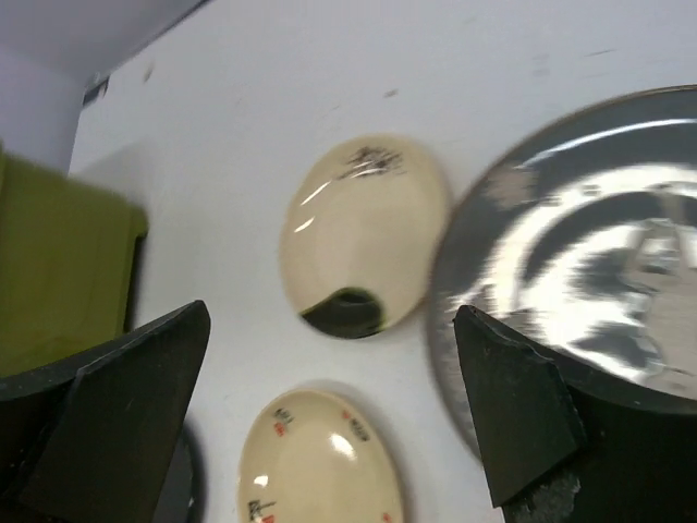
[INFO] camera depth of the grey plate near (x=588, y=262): 23 cm.
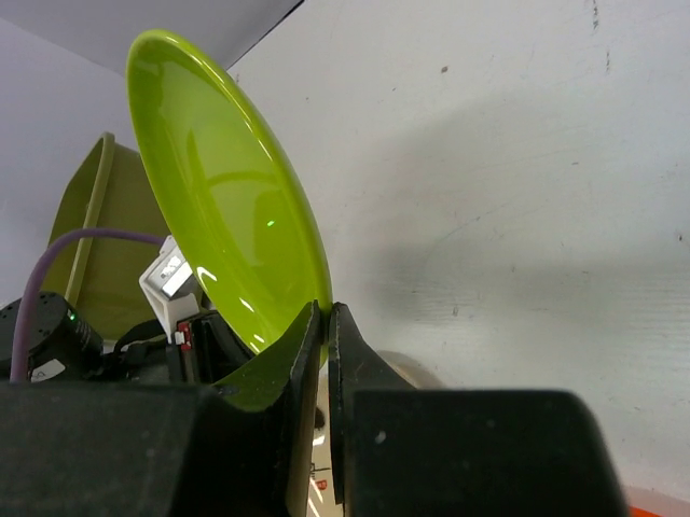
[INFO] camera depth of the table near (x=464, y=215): 29 cm.
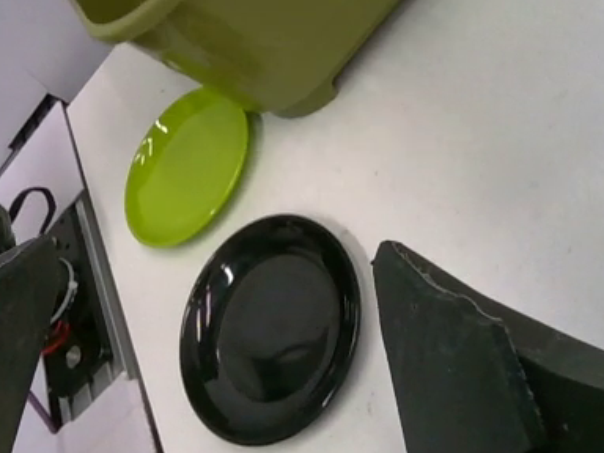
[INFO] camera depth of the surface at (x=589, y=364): 8 cm.
